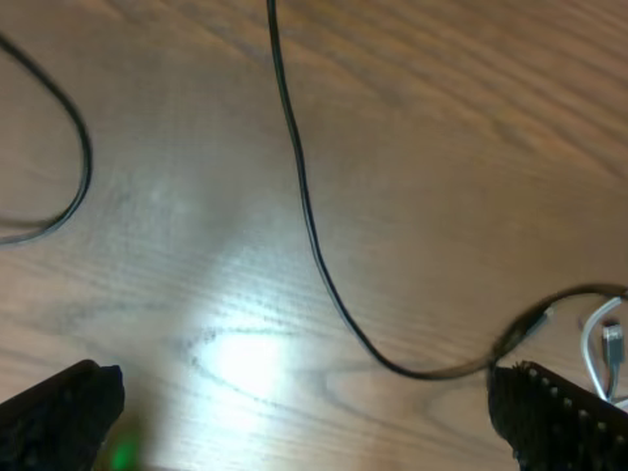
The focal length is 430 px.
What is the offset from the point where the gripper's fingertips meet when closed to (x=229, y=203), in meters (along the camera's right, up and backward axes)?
(-0.056, 0.056, -0.195)

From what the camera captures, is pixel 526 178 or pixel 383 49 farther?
pixel 526 178

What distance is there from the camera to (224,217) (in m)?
0.29

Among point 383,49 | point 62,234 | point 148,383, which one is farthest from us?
point 148,383

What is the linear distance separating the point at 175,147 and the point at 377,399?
0.850 ft

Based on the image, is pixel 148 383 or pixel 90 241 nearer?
pixel 90 241

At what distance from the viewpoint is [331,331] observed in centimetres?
33.3

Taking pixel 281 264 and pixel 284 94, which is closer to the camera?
pixel 284 94

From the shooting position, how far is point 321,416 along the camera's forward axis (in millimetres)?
364

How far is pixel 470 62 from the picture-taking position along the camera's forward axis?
0.884 feet

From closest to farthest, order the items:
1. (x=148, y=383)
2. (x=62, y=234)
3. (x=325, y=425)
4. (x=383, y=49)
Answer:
(x=383, y=49) < (x=62, y=234) < (x=148, y=383) < (x=325, y=425)

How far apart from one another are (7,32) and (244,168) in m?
0.16

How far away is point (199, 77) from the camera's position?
0.852 ft

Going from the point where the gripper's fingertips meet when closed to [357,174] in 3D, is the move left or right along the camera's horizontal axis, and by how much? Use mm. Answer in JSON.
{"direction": "right", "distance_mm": 32}

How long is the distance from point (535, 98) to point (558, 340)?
0.20 meters

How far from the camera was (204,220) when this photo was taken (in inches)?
11.52

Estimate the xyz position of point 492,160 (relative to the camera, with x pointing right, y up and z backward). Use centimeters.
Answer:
(12.3, 5.2, -29.4)

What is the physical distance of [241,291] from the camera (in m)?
0.31

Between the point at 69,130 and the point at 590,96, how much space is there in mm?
340

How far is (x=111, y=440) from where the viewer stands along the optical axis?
355mm

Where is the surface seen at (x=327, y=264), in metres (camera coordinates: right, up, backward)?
(0.010, -0.022, -0.312)

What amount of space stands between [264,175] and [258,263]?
0.07 meters

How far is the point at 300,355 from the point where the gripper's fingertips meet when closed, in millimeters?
252

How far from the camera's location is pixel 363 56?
263 millimetres

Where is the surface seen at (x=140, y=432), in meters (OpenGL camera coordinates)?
(-0.147, -0.167, -0.355)

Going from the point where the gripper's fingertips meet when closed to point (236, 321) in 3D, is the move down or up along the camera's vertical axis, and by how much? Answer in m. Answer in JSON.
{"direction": "down", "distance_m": 0.031}

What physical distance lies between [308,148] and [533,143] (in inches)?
6.09
